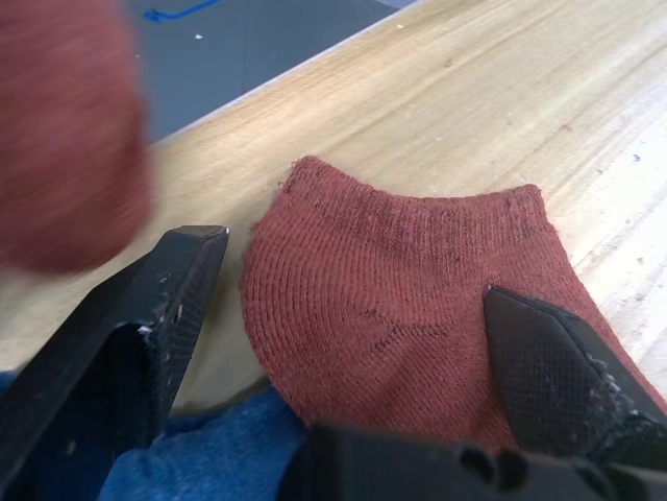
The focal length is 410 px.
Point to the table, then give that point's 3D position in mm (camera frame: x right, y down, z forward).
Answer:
(459, 125), at (44, -43, 140)

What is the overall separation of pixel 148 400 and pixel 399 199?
0.261 ft

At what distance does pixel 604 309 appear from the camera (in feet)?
0.388

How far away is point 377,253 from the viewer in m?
0.110

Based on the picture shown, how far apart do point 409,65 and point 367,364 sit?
11.0 cm

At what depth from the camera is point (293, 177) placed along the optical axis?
0.113m

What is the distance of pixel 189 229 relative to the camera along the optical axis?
0.082 metres

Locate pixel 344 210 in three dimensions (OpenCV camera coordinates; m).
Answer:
(0.003, -0.011, 0.112)

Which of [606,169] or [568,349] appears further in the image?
[606,169]

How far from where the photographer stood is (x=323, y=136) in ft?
0.426

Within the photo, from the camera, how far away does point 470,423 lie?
0.091m

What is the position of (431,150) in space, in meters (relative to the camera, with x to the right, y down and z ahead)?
(0.033, -0.033, 0.134)

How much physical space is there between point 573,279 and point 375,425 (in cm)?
7.4

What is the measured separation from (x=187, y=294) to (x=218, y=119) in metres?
0.078

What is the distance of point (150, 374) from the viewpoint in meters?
0.064

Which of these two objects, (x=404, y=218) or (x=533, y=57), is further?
(x=533, y=57)

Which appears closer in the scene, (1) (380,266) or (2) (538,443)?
(2) (538,443)

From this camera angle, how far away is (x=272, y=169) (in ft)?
0.400
